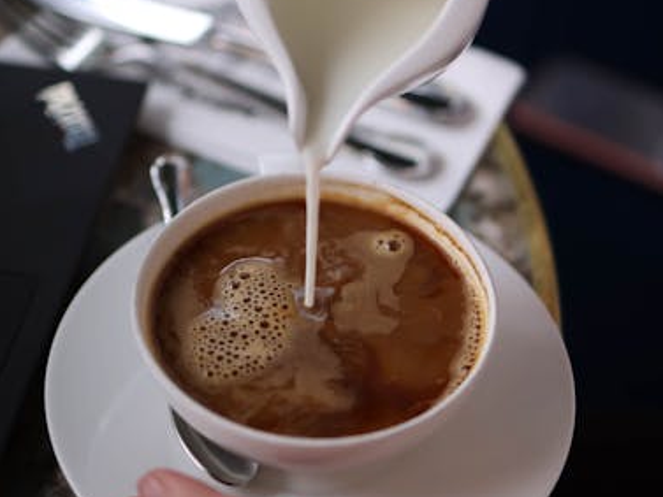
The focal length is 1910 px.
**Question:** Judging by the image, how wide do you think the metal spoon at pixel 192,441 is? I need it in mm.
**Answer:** 28 mm, roughly.

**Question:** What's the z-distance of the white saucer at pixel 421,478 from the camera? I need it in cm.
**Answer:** The depth is 55.4 cm.

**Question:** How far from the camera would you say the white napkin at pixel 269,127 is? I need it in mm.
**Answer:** Around 696 mm.

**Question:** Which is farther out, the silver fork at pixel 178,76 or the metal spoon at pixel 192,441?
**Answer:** The silver fork.

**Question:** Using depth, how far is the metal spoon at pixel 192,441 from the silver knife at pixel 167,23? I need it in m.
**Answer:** It comes to 0.217 m.

